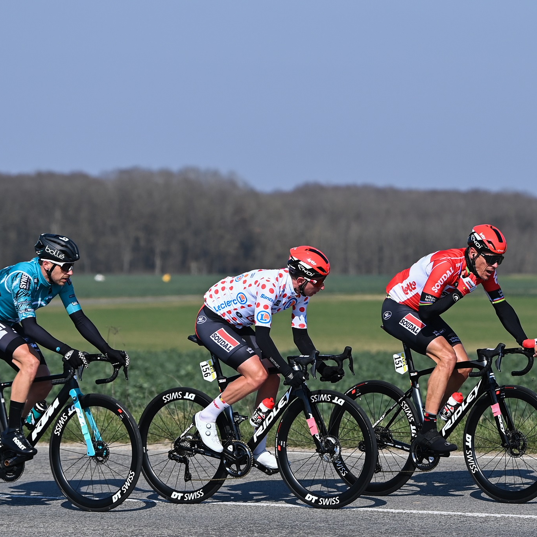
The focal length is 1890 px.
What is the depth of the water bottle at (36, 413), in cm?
1398.4
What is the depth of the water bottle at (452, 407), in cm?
1420.3
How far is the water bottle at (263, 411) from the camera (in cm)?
1395.3
